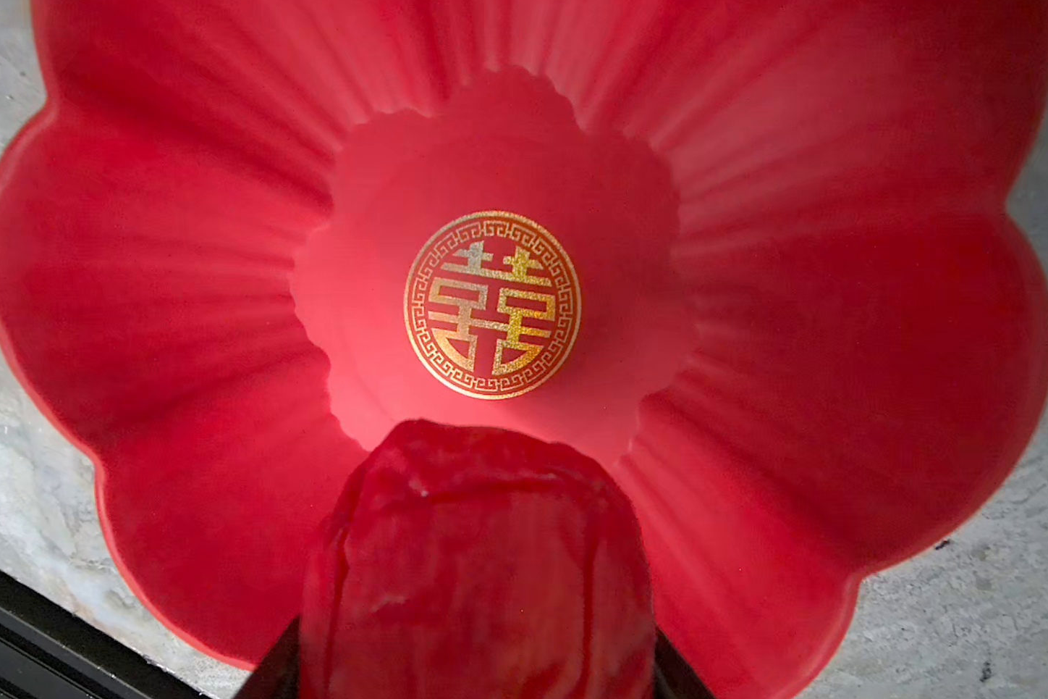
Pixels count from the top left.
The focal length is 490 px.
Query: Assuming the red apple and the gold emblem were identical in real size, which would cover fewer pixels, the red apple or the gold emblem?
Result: The gold emblem.
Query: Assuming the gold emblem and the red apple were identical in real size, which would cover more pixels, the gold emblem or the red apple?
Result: The red apple.
